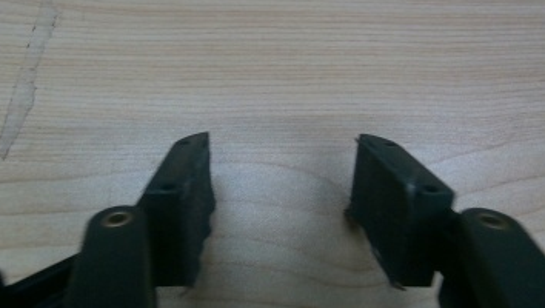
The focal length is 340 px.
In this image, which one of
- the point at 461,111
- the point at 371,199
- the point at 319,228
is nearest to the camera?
the point at 371,199

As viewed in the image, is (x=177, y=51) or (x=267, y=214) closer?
(x=267, y=214)

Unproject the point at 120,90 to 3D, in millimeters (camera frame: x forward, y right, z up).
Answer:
(127, -59, 25)

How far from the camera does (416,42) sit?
14.5 cm

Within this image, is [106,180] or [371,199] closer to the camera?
[371,199]

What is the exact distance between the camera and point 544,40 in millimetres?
150

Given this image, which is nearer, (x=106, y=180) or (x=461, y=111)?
(x=106, y=180)

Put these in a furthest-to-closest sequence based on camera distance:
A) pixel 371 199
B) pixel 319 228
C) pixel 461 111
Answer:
pixel 461 111 → pixel 319 228 → pixel 371 199

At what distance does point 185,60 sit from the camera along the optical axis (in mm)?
135

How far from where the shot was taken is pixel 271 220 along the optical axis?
0.107 m

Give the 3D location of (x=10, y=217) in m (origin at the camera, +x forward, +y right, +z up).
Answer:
(0.102, -0.084, -0.021)

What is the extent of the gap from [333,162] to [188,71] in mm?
67

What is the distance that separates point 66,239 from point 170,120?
0.051 m

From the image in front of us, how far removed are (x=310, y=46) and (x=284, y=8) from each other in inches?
1.01

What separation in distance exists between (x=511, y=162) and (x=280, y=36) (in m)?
0.099

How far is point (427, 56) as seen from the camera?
0.466ft

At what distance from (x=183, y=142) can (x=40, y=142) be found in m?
0.064

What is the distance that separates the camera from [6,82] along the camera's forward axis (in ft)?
0.413

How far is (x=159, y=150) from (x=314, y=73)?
6.7 centimetres

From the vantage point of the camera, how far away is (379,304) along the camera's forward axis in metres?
0.098

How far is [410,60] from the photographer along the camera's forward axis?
0.140 metres

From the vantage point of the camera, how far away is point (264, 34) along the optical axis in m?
0.143

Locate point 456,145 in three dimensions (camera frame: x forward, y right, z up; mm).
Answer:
(123, 66, 3)
